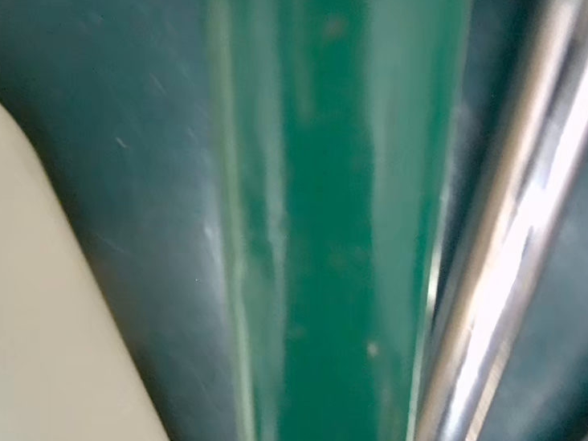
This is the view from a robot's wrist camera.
does the surface at (549,227) sit closer to the lens than the surface at (468,432) does -> Yes
Give the depth of the surface at (190,30) relative to the camera. -> Roughly 0.146 m
What is the distance between the camera and the surface at (587,327)? -> Roughly 0.177 m
What's the straight distance from the surface at (549,227) over to the surface at (38,35)? -> Roughly 0.147 m
Quick one: depth of the surface at (492,185)? -> Roughly 0.135 m
Tell which is farther away: the surface at (545,169) or the surface at (38,35). -> The surface at (38,35)
